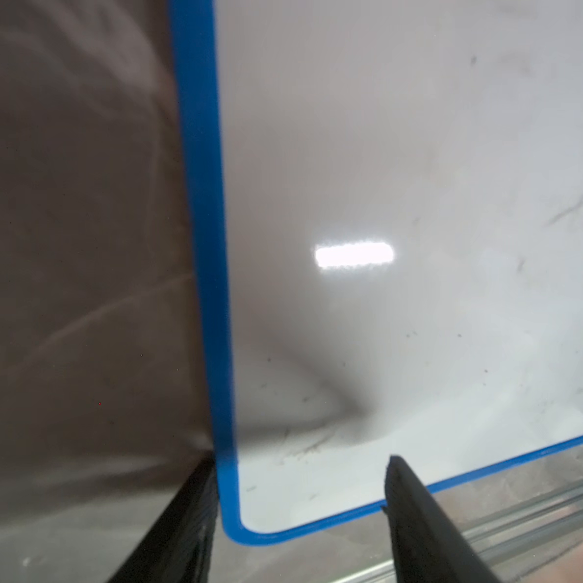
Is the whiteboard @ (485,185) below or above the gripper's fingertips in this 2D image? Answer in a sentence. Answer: In the 2D image, the whiteboard @ (485,185) is above the gripper's fingertips.
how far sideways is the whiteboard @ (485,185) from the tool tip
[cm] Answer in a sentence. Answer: To line the gripper up with the whiteboard @ (485,185), it needs to move 3.6 cm to the right.
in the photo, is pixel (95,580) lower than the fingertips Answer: Yes.
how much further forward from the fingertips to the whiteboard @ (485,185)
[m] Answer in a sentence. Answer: The axial distance from the jaws to the whiteboard @ (485,185) is 0.005 m.
